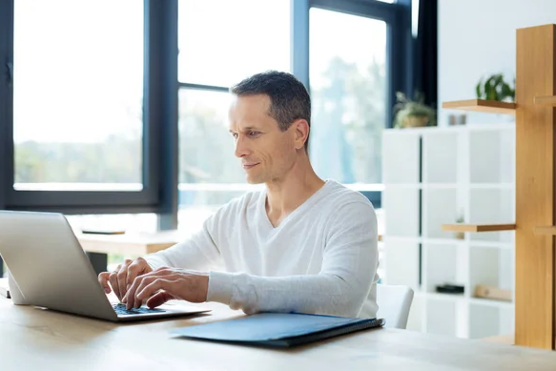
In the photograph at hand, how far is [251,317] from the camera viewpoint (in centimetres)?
143

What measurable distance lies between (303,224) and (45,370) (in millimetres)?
912

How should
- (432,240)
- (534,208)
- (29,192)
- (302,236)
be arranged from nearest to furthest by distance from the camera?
1. (302,236)
2. (534,208)
3. (29,192)
4. (432,240)

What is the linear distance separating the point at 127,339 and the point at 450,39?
4.24 m

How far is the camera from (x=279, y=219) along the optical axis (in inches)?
76.6

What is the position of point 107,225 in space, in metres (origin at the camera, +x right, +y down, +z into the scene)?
(-0.89, 0.21, 4.03)

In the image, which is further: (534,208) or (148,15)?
(148,15)

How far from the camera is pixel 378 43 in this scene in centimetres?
539

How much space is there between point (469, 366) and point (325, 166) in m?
4.08

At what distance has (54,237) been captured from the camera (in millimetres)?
1453

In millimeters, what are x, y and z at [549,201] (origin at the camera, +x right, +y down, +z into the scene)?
(938, 56, 2677)

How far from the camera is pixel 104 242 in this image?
11.3 feet

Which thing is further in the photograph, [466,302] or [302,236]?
[466,302]

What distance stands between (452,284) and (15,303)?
135 inches

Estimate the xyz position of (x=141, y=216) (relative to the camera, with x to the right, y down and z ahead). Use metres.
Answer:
(-0.76, 0.17, 4.32)

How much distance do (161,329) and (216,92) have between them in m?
3.24

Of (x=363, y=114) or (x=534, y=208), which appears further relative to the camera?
(x=363, y=114)

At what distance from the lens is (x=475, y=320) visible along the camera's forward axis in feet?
14.6

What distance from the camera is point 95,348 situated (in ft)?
3.90

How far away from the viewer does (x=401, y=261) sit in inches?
190

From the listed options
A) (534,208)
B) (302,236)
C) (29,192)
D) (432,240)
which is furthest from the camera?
(432,240)

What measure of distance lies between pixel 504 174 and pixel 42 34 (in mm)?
2679

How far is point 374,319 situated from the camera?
1.37 meters
